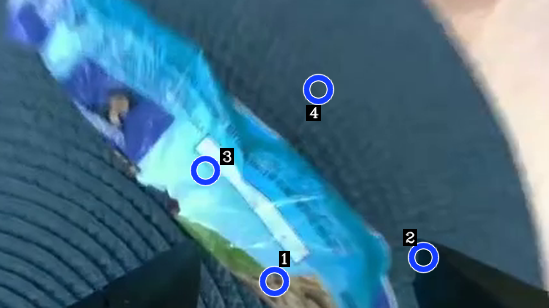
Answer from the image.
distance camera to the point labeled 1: 4 inches
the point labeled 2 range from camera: 4 inches
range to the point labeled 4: 5 inches
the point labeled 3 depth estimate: 4 inches
